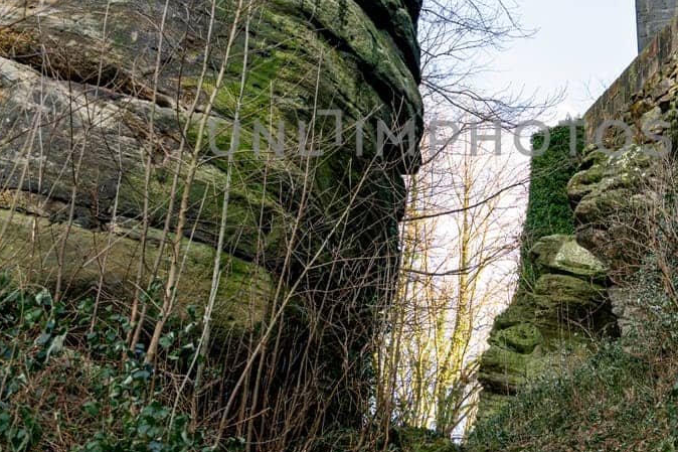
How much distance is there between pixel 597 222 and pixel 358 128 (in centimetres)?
615

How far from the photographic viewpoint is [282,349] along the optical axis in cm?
698

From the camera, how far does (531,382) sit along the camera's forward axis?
14.3 meters

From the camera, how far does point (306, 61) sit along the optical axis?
713 cm

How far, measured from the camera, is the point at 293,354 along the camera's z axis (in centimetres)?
702

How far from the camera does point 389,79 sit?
8333 millimetres

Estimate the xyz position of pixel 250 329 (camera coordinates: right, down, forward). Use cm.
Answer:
(-59, 70, 624)

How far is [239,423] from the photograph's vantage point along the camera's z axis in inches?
241

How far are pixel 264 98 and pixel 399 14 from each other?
9.64 ft

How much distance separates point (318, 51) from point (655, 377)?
498cm

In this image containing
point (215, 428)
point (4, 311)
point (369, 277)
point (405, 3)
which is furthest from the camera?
point (405, 3)

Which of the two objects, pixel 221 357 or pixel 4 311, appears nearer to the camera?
pixel 4 311

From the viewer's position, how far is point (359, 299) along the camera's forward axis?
298 inches

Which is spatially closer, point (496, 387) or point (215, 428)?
point (215, 428)

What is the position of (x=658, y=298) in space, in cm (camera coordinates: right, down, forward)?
(319, 72, 838)

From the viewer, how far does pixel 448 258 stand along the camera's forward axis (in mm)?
12568

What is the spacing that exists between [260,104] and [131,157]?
1.10 meters

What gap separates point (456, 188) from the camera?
11.5m

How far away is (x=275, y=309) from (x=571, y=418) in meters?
6.84

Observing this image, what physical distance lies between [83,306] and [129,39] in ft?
8.06

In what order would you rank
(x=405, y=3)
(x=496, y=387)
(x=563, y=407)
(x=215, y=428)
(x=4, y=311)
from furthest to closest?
1. (x=496, y=387)
2. (x=563, y=407)
3. (x=405, y=3)
4. (x=215, y=428)
5. (x=4, y=311)

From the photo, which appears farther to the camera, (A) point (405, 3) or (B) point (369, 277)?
(A) point (405, 3)

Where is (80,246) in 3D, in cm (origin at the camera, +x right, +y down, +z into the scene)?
(-161, 10, 572)
